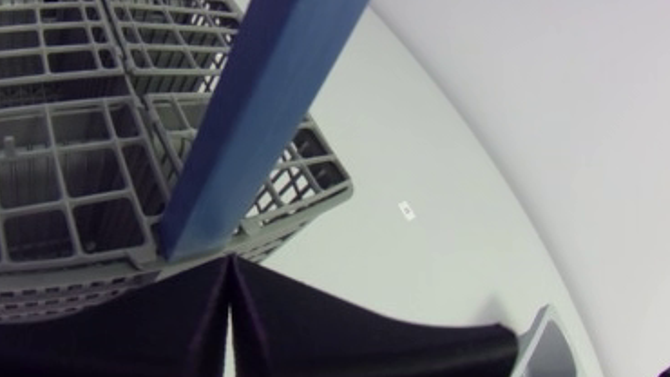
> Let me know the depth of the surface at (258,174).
88 mm
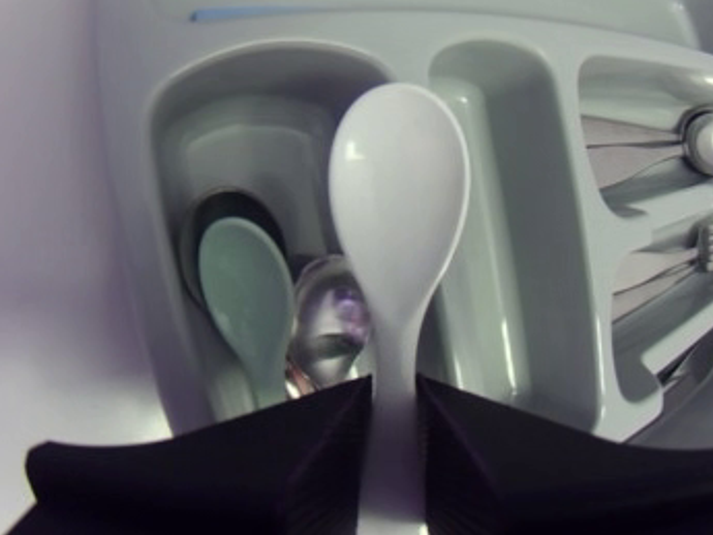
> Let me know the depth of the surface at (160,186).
94 mm
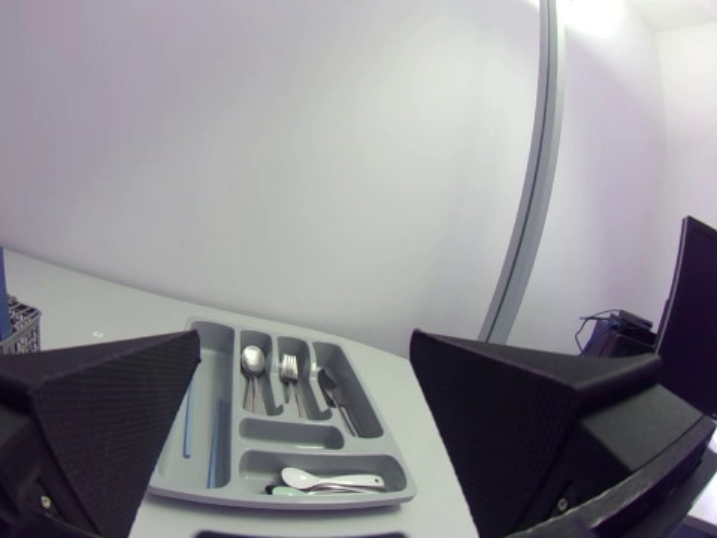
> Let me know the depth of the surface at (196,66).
607 mm
